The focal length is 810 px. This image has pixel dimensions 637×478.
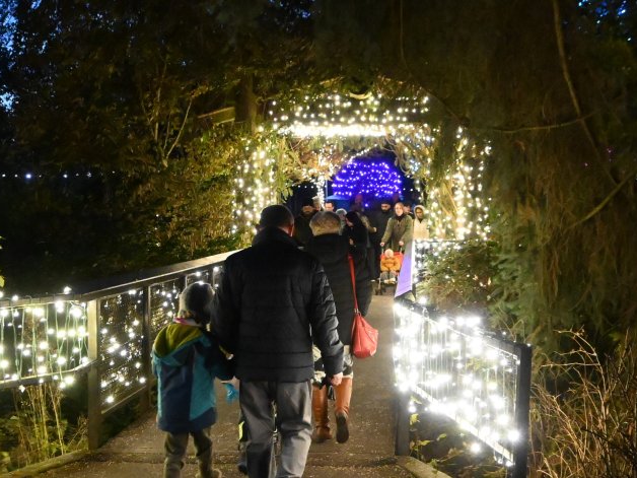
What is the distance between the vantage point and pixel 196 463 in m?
5.93

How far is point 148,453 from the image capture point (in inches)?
238

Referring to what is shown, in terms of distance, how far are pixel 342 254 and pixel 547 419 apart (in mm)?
1820

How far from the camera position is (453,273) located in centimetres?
906

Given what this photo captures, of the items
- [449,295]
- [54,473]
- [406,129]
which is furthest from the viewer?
[406,129]

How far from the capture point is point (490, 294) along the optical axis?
813 centimetres

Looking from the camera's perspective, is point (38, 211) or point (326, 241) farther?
point (38, 211)

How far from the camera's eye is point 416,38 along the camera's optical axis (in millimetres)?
5187

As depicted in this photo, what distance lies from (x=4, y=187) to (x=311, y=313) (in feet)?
44.6

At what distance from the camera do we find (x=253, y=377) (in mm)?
4540

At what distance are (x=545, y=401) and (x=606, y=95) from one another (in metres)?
1.93

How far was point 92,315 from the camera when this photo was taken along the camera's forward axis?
6.11 meters

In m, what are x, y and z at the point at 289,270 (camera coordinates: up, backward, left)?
(-0.18, -4.54, 0.16)

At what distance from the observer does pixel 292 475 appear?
463 centimetres

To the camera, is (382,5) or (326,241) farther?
(326,241)

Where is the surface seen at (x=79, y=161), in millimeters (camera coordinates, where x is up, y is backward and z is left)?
(1306, -13419, 4035)

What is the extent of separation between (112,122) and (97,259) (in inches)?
89.7

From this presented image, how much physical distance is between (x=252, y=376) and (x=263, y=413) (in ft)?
0.78

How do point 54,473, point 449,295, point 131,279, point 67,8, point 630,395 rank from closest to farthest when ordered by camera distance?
point 630,395 < point 54,473 < point 131,279 < point 449,295 < point 67,8

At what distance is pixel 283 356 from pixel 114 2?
7662mm

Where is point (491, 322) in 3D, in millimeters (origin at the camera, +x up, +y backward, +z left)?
(-699, -6985, -1443)

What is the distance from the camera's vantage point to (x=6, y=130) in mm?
23578

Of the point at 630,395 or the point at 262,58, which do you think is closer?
the point at 630,395
